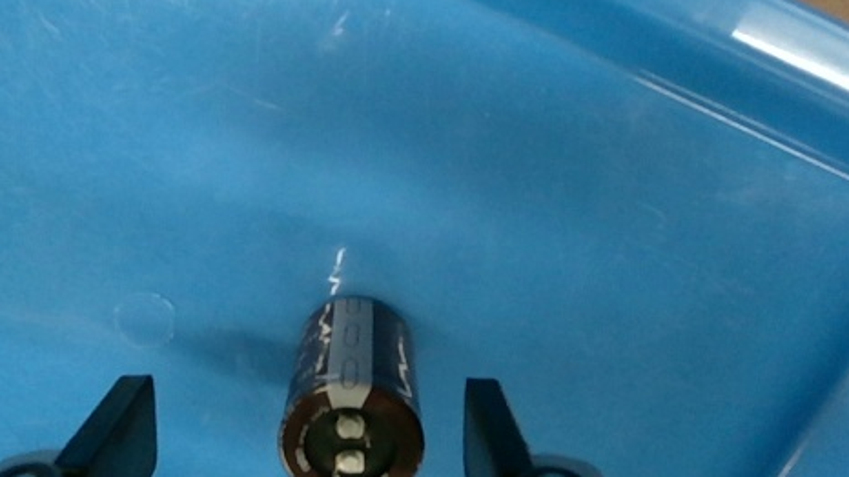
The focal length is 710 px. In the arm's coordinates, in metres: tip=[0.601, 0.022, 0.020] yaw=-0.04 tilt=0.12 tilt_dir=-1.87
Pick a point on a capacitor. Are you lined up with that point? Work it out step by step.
Capacitor: pixel (350, 397)
Where the gripper would land: (307, 432)
Offset right in the image ≈ 0.011 m
Offset up in the image ≈ 0.019 m
Image right, in the arm's axes = (cos(yaw), sin(yaw)) = (cos(-0.04), sin(-0.04)) = (0.999, -0.040)
Image up, in the arm's axes = (-sin(yaw), cos(yaw)) = (0.040, 0.999)
Move = offset right × image right + offset up × image up = 0.011 × (0.999, -0.040) + 0.019 × (0.040, 0.999) = (0.012, 0.019) m
New position = tip + move = (0.601, 0.022) + (0.012, 0.019) = (0.613, 0.041) m
Distance to move = √(0.012² + 0.019²) = 0.022 m
Lined up (within 0.02 m)? 0.022 ≥ 0.02, so no
